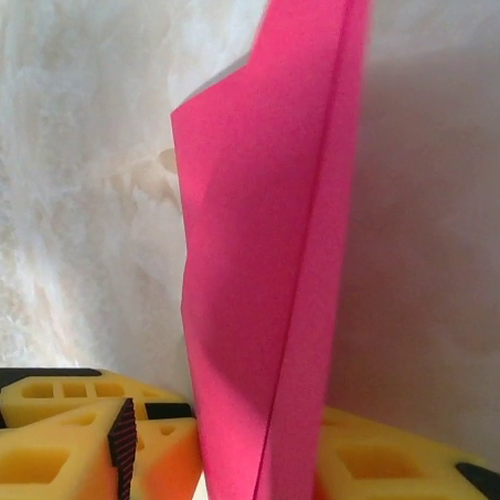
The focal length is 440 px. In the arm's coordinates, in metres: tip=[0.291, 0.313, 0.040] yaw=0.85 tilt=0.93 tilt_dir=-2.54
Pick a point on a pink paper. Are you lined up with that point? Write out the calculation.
Pink paper: at (265, 139)
Spot straight below the gripper: (251, 395)
Error right in the image ≈ -0.004 m
Error up in the image ≈ 0.058 m
Image right, in the arm's axes = (cos(yaw), sin(yaw)) = (cos(0.85), sin(0.85)) = (0.660, 0.751)
Image up, in the arm's axes = (-sin(yaw), cos(yaw)) = (-0.751, 0.660)
Move = error right × image right + error up × image up = -0.004 × (0.660, 0.751) + 0.058 × (-0.751, 0.660) = (-0.046, 0.035) m
Goal = tip + move = (0.291, 0.313) + (-0.046, 0.035) = (0.245, 0.348) m
Distance to move = √((-0.046)² + 0.035²) = 0.058 m
Lined up (within 0.02 m)? 0.058 ≥ 0.02, so no
